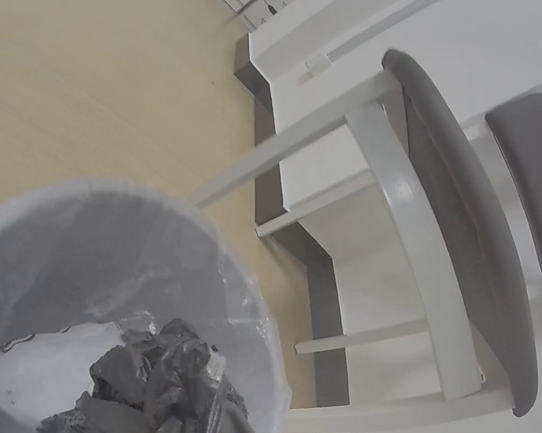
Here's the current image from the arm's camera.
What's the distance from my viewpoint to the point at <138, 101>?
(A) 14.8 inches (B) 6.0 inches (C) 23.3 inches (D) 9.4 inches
C
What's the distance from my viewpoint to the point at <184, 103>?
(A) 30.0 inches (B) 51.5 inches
A
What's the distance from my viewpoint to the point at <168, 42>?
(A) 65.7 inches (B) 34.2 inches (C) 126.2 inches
B
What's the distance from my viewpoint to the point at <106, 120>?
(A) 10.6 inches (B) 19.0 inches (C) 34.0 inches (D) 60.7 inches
B
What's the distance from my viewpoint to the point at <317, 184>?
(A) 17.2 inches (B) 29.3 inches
B
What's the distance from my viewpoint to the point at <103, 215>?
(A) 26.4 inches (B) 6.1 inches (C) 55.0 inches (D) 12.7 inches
B
